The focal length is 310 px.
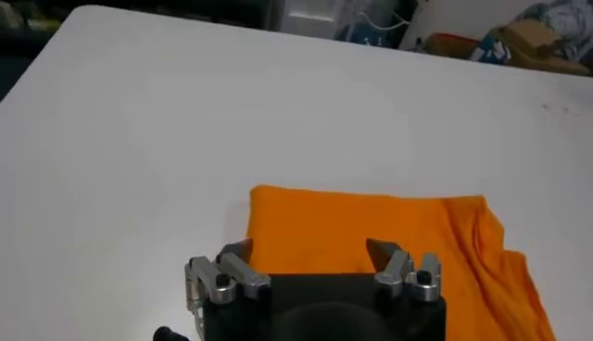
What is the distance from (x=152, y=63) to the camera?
0.43 meters

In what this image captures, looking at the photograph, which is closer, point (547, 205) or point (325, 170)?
point (325, 170)

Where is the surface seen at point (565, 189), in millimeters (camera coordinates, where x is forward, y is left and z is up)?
(436, -385, -23)

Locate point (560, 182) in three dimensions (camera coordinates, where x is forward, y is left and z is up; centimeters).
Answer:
(44.5, -38.5, -1.3)

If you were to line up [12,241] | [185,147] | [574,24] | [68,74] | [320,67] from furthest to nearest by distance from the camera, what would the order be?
[574,24], [320,67], [68,74], [185,147], [12,241]

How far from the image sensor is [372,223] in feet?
1.00

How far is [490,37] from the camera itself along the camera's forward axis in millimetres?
2005

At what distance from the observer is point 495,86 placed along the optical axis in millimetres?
620

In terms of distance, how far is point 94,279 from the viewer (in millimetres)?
232

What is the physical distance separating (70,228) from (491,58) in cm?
231.5

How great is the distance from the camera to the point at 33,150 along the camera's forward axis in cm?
29.4

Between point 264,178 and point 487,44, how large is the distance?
2.25m

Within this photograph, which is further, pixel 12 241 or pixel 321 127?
pixel 321 127

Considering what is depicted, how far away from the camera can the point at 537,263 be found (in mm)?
334

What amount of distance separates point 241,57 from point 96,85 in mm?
208

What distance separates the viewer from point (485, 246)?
11.59 inches

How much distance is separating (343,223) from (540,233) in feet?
0.86
